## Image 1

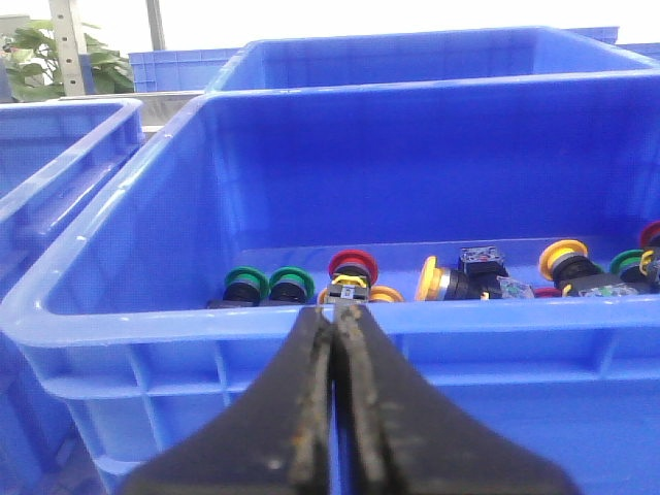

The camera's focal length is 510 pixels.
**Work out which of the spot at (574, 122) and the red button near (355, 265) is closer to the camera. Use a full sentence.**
Between the red button near (355, 265) and the spot at (574, 122), the nearer to the camera turns out to be the red button near (355, 265).

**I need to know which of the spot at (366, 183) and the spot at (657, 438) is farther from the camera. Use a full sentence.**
Of the spot at (366, 183) and the spot at (657, 438), the one farther from the camera is the spot at (366, 183).

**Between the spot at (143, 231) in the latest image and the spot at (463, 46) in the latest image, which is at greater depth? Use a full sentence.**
Between the spot at (143, 231) in the latest image and the spot at (463, 46) in the latest image, the one lying at greater depth is the spot at (463, 46) in the latest image.

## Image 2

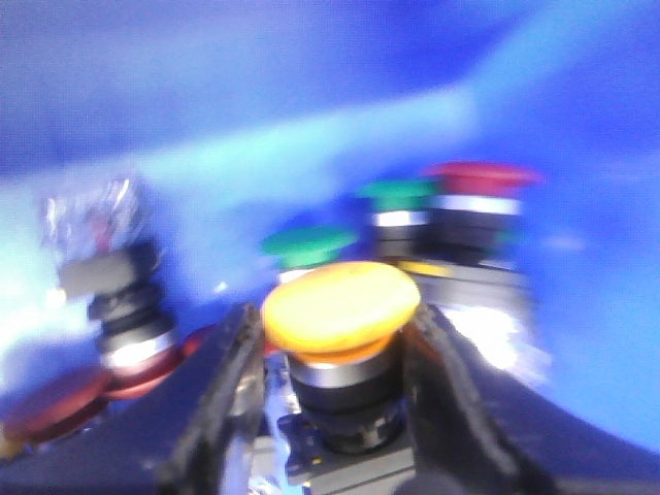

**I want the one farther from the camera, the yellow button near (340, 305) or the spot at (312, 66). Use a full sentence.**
Of the two, the yellow button near (340, 305) and the spot at (312, 66), the farther is the spot at (312, 66).

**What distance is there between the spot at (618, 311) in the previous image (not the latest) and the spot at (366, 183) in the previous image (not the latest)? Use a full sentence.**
The distance of the spot at (618, 311) in the previous image (not the latest) from the spot at (366, 183) in the previous image (not the latest) is about 323 mm.

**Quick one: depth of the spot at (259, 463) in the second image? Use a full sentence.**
The spot at (259, 463) in the second image appears at a camera distance of 195 mm.

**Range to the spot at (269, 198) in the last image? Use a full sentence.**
Judging by eye, the spot at (269, 198) in the last image is 228 mm from the camera.

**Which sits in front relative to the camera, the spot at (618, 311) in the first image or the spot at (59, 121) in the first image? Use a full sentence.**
Checking the spot at (618, 311) in the first image against the spot at (59, 121) in the first image, the one with less depth is the spot at (618, 311) in the first image.

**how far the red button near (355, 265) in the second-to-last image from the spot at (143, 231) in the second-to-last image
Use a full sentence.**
The red button near (355, 265) in the second-to-last image and the spot at (143, 231) in the second-to-last image are 151 mm apart.

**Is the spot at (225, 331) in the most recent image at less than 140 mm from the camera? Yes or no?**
Yes.

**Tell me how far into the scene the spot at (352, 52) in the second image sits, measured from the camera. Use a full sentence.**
Relative to the camera, the spot at (352, 52) in the second image sits at a depth of 234 mm.

